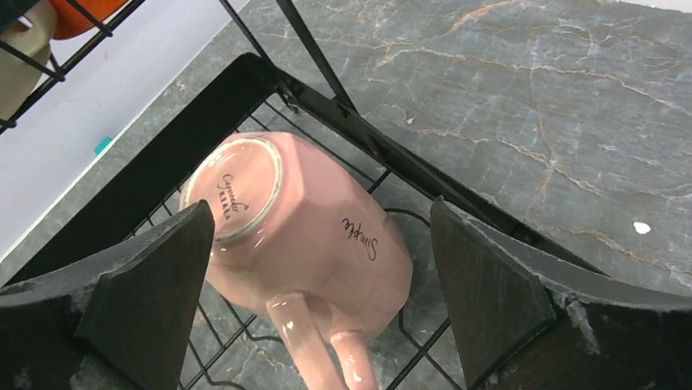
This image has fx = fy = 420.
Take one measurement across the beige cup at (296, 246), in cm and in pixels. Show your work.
Real span ≈ 11.7 cm
Edge pixels: (210, 154), (379, 334)
Span in pixels = √((379 − 210)² + (334 − 154)²) = 247 px
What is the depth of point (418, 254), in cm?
24.8
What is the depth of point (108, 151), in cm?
48.5
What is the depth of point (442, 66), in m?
0.334
